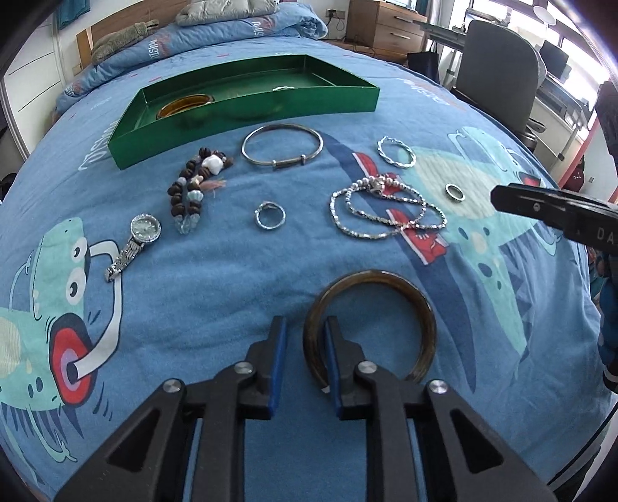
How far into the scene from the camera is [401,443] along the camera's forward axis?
44 mm

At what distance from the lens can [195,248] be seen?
0.139 metres

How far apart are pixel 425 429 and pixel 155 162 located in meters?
0.262

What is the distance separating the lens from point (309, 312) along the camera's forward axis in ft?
0.391

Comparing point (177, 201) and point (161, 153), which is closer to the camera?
point (177, 201)

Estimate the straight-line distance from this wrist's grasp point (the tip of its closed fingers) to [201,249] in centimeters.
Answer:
7.8

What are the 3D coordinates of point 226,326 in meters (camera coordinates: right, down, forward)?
(-0.042, 0.035, 0.117)

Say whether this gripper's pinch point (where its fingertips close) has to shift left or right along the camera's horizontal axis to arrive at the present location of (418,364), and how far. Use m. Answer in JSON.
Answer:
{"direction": "right", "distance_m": 0.062}

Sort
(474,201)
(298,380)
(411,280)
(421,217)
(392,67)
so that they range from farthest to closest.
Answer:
1. (392,67)
2. (474,201)
3. (421,217)
4. (411,280)
5. (298,380)

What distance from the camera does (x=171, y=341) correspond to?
0.360 feet

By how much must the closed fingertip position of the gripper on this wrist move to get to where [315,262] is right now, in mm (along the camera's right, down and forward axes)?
(6, -33, 6)

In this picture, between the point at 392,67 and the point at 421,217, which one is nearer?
the point at 421,217

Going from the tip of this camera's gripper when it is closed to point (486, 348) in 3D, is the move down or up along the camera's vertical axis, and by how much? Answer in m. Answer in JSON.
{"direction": "down", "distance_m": 0.026}

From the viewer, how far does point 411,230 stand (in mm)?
153

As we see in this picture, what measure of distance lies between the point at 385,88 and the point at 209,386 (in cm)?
45.4

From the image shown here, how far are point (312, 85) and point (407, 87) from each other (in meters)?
0.215

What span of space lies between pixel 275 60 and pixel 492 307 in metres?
0.461

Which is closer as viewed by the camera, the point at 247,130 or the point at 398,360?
the point at 398,360

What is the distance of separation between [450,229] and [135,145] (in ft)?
0.934

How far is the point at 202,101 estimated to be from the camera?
22.5 cm

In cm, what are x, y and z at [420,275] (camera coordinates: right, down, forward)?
(7.2, 1.0, 13.7)

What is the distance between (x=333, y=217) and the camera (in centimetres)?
15.1

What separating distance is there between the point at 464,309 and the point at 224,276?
15.3 cm

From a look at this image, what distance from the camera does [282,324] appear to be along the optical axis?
10.7 centimetres

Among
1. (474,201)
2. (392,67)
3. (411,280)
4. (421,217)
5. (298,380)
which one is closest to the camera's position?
(298,380)

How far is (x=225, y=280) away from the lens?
0.130 meters

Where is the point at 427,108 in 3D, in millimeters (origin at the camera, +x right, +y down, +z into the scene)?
(191, -237, 279)
